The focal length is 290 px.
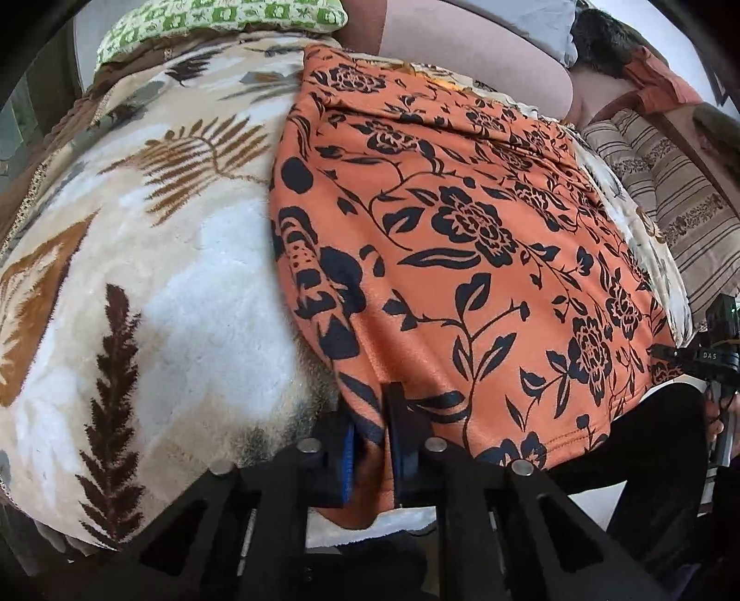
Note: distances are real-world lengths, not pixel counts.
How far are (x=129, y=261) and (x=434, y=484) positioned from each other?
0.180m

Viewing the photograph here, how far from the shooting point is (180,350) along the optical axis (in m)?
0.110

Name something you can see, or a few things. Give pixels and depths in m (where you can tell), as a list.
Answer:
- green pillow (217, 22)
- leaf-patterned blanket (153, 286): 0.117 m

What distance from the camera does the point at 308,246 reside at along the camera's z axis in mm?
117

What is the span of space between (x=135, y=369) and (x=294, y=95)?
0.290 meters

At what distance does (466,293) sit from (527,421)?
8.0 centimetres

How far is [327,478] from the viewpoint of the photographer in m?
0.068

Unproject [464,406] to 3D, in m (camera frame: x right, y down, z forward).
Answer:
(0.043, 0.039, 0.117)

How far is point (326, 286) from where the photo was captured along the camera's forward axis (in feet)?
0.363

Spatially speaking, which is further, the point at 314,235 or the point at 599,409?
the point at 599,409

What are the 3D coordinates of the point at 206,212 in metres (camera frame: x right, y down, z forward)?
(-0.092, -0.060, 0.136)

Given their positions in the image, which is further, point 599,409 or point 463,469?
point 599,409

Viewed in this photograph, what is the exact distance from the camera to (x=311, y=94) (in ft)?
0.585

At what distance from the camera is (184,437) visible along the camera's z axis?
0.099m

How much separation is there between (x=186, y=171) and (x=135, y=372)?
14.2 cm

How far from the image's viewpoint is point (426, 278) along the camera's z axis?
0.146m

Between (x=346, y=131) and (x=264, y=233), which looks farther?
(x=346, y=131)

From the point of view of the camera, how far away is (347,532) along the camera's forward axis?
4.52 inches
